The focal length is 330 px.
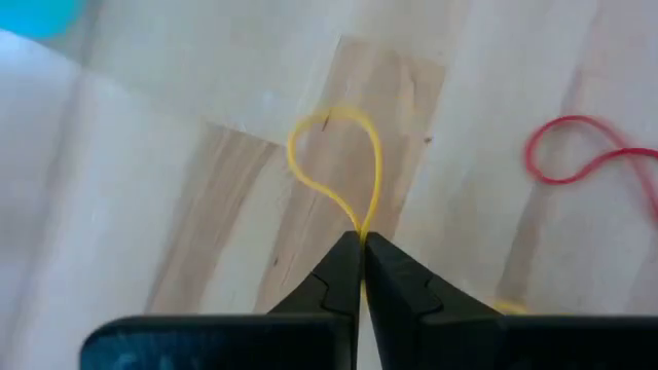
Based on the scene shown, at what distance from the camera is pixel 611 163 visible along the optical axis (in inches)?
4.82

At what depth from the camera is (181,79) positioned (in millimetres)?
134

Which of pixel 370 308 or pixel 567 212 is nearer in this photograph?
pixel 370 308

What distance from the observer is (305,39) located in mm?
130

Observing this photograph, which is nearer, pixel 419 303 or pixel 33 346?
pixel 419 303

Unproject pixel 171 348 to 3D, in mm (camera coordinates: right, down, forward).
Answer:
(-17, 17, 35)

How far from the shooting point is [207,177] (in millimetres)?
134

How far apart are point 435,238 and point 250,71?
0.098 meters

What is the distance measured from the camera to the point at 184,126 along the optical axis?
134mm

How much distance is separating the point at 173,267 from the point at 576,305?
6.27 inches

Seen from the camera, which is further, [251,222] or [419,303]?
[251,222]

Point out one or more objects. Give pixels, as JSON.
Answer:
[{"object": "yellow rubber band", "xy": [335, 170]}]

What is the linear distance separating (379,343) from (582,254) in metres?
0.092

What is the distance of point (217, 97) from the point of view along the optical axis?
133 mm

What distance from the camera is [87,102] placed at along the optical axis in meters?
0.137

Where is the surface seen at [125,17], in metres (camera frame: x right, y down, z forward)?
(-0.084, -0.070, 0.135)

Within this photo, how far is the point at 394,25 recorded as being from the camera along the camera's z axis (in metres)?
0.127

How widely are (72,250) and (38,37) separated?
90 mm
